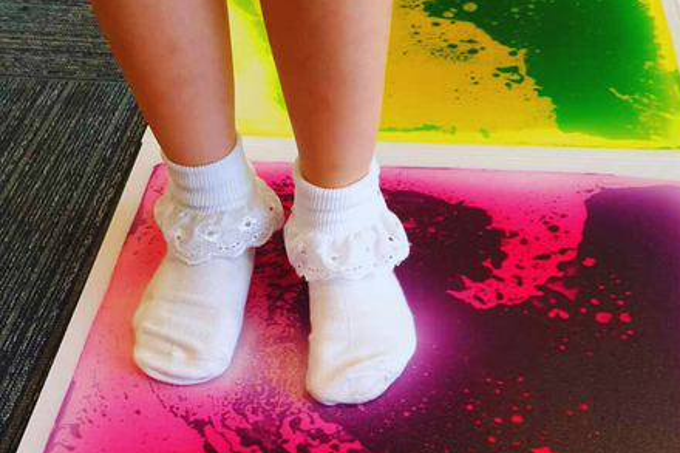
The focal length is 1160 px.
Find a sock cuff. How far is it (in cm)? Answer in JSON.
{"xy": [212, 181], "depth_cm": 77.9}
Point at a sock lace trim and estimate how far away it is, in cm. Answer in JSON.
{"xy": [218, 224], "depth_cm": 79.6}
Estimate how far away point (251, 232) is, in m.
0.81
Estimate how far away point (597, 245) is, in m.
0.87
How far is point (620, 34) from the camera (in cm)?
103.4
